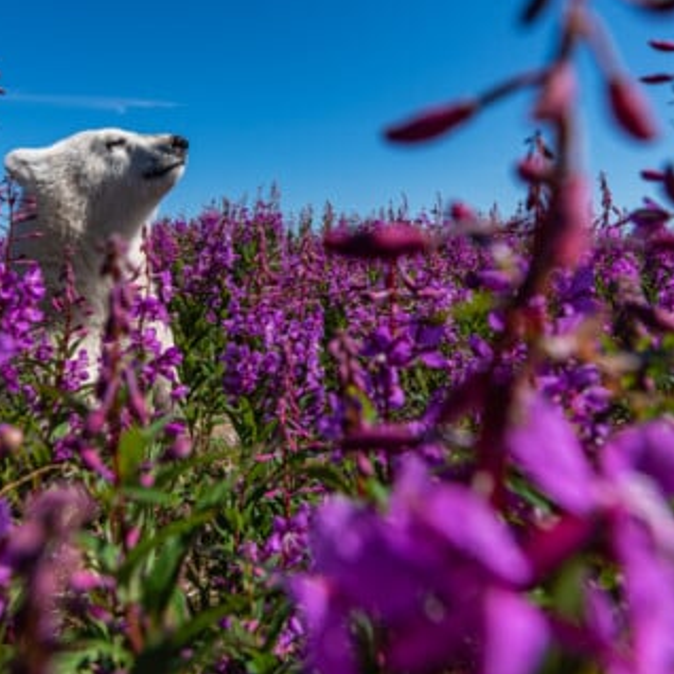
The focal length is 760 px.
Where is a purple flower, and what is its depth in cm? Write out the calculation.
Pixel: (424, 594)
Edges: (312, 533), (539, 655)
Size in the image = √((539 - 312)² + (655 - 533)²) = 258 px
True size ≈ 3.0 cm
Depth = focal length × true size / size in the image = 760 × 3.0 / 258 = 8.8 cm
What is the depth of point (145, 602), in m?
0.13
